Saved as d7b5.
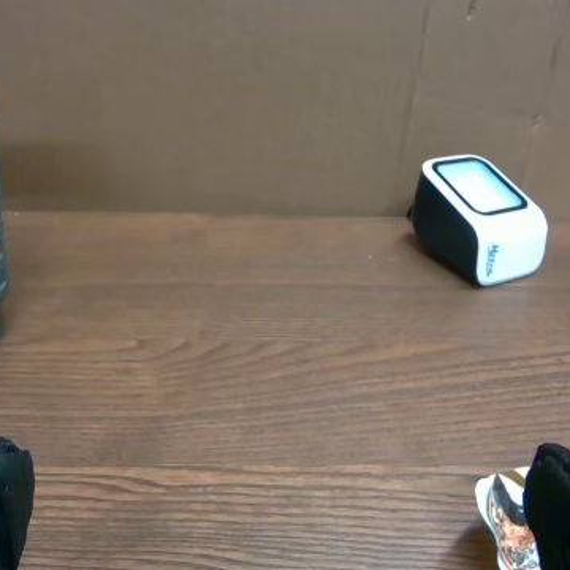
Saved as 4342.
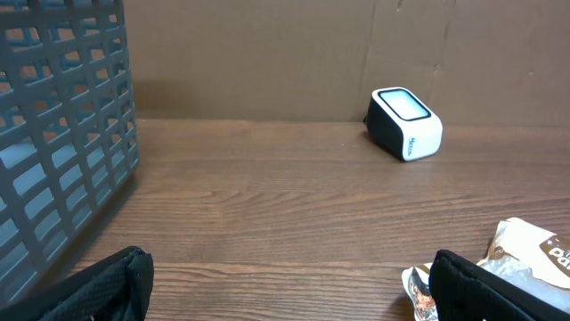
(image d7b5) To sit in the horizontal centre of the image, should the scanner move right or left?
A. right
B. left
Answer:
B
